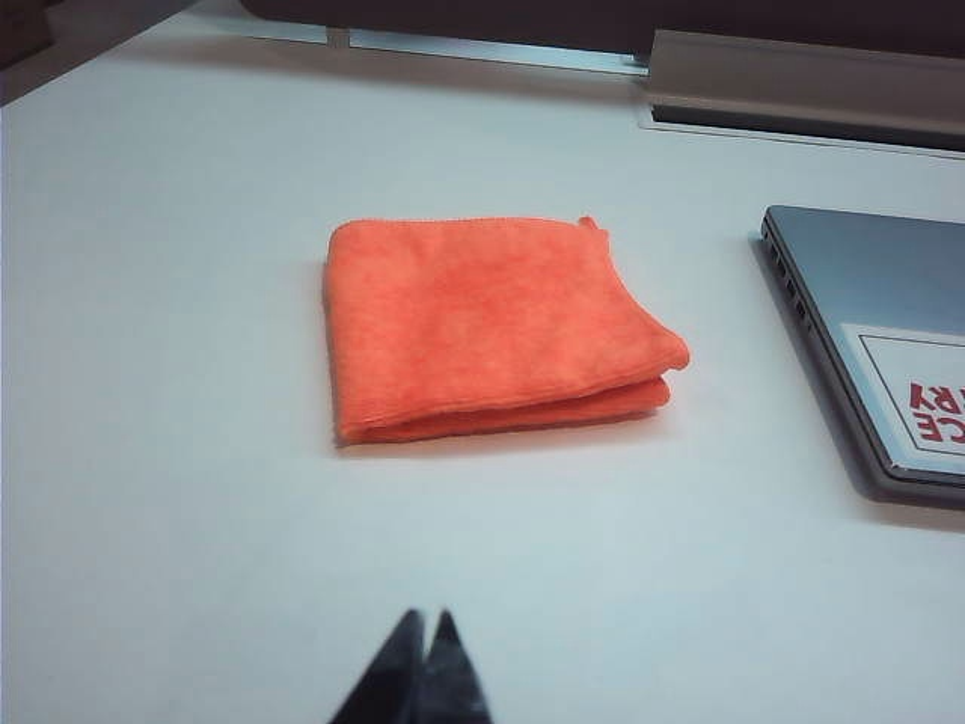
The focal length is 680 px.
Q1. A vertical line sweeps across the photo from right to left. Which does it reach last, the rag or the laptop?
A1. the rag

Q2. Is the horizontal gap from the laptop to the right edge bigger than half the image width?
A2. no

